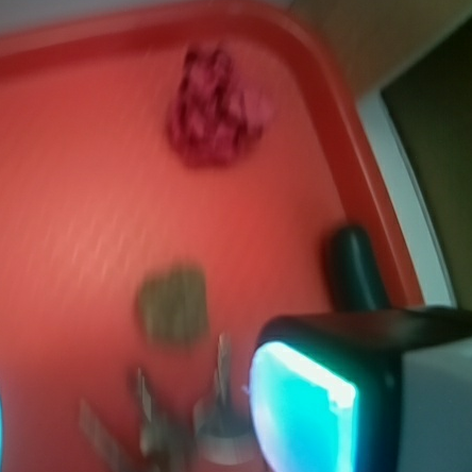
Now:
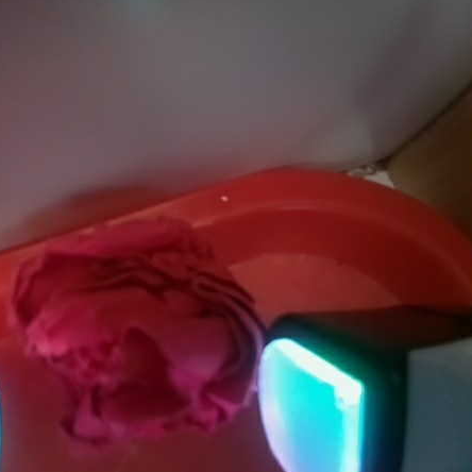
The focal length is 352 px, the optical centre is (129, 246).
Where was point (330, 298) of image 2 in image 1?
[254, 61]
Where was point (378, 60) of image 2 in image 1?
out of view
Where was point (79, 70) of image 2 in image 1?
out of view
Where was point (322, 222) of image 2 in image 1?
[252, 21]
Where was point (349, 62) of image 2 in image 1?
out of view
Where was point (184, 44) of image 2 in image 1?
out of view
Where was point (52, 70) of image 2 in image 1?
out of view
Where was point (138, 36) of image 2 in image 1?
out of view
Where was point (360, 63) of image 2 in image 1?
out of view
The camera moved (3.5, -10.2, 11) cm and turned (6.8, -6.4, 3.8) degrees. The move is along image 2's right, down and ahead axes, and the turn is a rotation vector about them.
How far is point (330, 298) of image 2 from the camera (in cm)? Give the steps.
Same point in image 1: (254, 61)
Lens distortion: too large to triangulate
Estimated depth ≈ 9.1 cm
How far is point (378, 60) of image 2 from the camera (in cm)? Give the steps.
Same point in image 1: out of view, so can't triangulate
Estimated depth ≈ 6.0 cm
